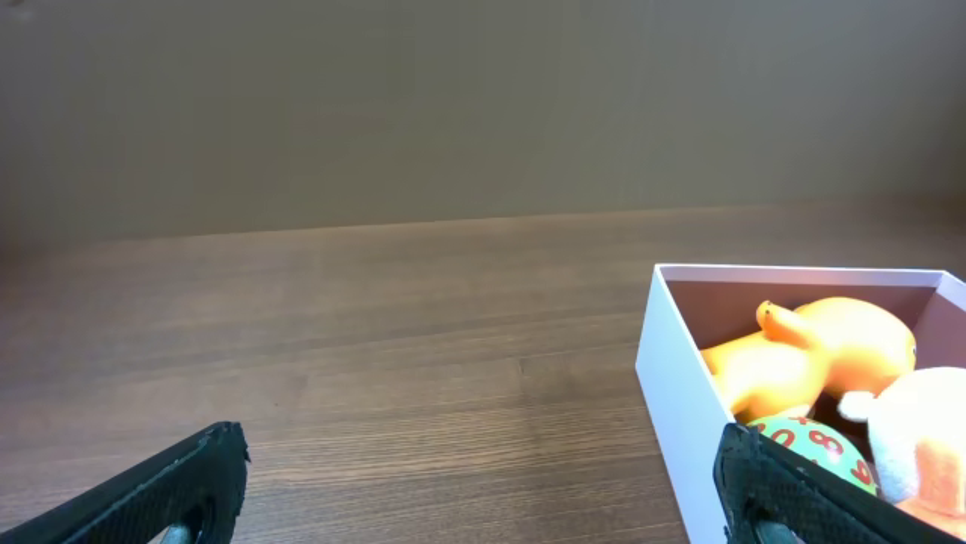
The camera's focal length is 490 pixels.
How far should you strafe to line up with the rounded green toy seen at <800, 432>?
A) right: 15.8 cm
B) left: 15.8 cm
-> A
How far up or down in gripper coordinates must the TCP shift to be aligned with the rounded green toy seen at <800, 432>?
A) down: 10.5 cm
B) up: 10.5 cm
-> A
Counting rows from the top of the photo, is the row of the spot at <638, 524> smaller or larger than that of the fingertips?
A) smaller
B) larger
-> B
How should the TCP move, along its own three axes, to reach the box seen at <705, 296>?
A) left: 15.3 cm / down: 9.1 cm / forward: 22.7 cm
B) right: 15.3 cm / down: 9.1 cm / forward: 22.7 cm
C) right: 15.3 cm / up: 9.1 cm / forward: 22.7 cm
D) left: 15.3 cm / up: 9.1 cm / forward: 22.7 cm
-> B
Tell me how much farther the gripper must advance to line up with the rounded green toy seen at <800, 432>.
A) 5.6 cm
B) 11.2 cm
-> B
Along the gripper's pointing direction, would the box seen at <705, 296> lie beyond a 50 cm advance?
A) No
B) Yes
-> A
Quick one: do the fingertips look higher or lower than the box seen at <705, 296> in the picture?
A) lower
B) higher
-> A
